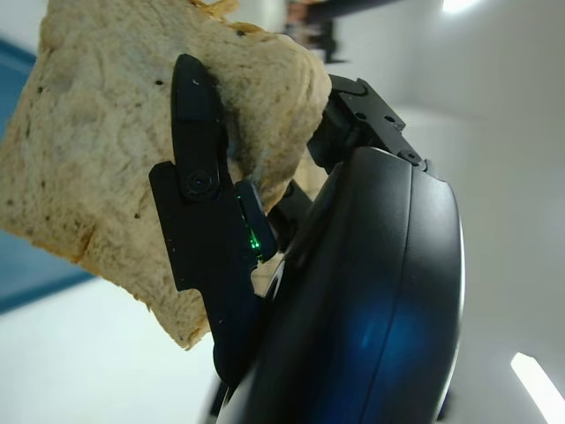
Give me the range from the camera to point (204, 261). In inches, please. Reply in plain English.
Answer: Relative to the camera, point (204, 261) sits at a depth of 2.8 in.
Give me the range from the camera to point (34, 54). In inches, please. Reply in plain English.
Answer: Relative to the camera, point (34, 54) sits at a depth of 7.4 in.
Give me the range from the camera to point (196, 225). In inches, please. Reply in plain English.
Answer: Relative to the camera, point (196, 225) sits at a depth of 2.8 in.
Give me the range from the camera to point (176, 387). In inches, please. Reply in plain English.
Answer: Relative to the camera, point (176, 387) sits at a depth of 16.8 in.
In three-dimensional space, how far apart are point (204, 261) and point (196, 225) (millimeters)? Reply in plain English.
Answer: Point (204, 261) and point (196, 225) are 10 mm apart.
